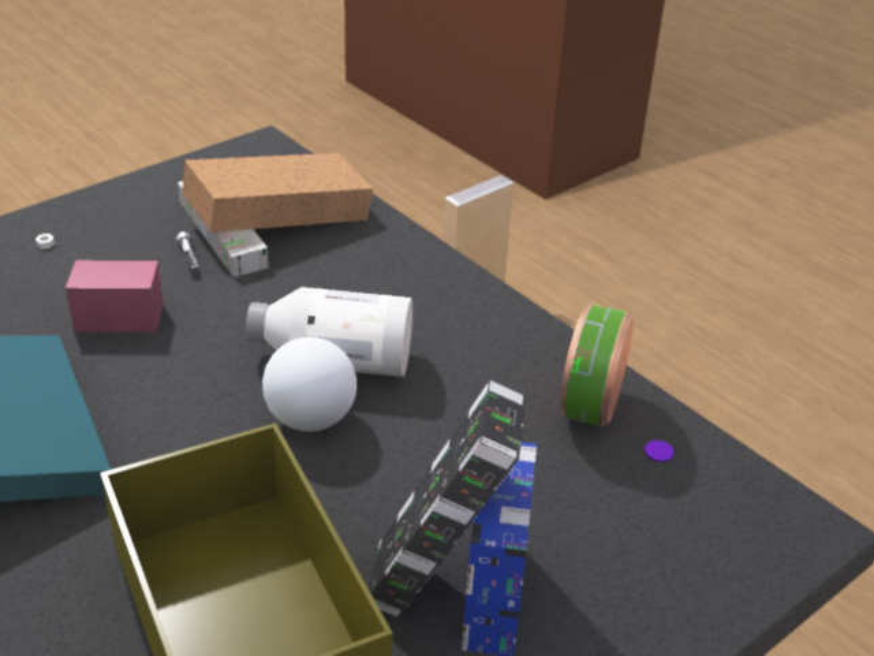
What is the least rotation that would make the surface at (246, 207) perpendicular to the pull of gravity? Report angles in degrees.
90°
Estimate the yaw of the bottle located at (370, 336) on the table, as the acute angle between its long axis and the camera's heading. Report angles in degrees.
85°
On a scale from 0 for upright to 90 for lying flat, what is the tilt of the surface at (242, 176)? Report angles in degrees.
79°
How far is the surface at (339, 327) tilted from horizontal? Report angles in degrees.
47°
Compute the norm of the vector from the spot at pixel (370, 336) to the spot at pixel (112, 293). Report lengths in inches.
8.3 inches
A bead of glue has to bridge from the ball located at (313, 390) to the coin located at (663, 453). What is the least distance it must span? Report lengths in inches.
8.3 inches
